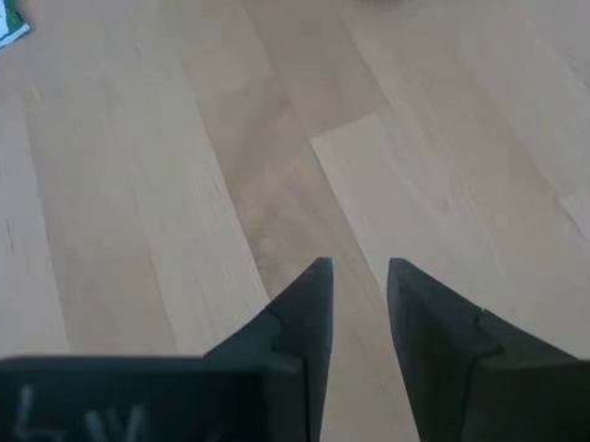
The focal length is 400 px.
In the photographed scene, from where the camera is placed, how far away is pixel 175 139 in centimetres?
21.4

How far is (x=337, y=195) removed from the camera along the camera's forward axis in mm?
191

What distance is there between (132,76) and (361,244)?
0.534 ft

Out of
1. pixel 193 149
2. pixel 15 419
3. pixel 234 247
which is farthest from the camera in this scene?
pixel 193 149

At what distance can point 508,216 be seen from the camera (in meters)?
0.177

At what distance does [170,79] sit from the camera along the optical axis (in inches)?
8.97

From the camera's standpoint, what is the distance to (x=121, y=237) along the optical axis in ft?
0.654

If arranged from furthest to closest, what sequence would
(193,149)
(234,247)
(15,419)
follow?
(193,149) > (234,247) > (15,419)

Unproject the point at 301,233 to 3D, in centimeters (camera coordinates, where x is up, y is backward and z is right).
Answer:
(-0.6, -18.7, 0.4)

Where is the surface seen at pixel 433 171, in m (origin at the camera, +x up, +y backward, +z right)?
(0.024, -0.189, 0.067)

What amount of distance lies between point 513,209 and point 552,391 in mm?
157

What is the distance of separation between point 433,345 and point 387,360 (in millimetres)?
100

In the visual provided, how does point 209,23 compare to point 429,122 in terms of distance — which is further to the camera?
point 209,23

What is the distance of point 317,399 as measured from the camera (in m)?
0.079

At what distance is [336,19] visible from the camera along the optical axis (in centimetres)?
22.7

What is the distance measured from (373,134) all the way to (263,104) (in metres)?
0.061

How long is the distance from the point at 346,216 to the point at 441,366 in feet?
0.400

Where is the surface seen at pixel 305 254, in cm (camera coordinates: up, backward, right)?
(-1.6, -18.4, 0.5)

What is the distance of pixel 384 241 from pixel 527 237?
6.4 centimetres

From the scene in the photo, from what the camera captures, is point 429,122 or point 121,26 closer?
point 429,122

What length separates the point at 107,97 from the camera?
229 mm

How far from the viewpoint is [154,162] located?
0.211m

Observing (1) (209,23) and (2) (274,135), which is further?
(1) (209,23)
